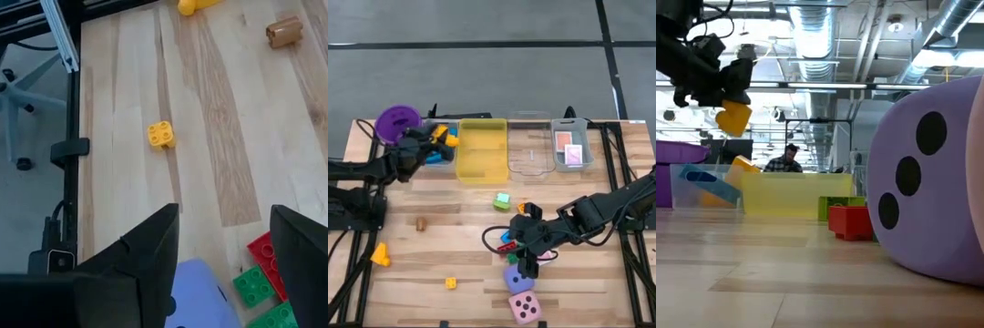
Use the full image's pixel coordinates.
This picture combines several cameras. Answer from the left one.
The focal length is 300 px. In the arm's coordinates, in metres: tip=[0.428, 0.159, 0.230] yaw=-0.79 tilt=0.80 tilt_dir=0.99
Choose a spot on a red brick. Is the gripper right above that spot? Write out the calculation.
Red brick: pixel (264, 255)
Going straight down, the gripper lands at: (253, 267)
Error right in the image: about 0.012 m
Error up in the image: about 0.012 m
Image right, in the arm's axes = (cos(yaw), sin(yaw)) = (cos(-0.79), sin(-0.79)) = (0.704, -0.710)
Image up, in the arm's axes = (-sin(yaw), cos(yaw)) = (0.710, 0.704)
Move = error right * image right + error up * image up = 0.012 * (0.704, -0.710) + 0.012 * (0.710, 0.704) = (0.017, 0.000) m
New position = tip + move = (0.428, 0.159) + (0.017, 0.000) = (0.445, 0.159) m
Length of the move = sqrt(0.017^2 + 0.000^2) = 0.017 m
Lined up (within 0.02 m)? 0.017 < 0.02, so yes
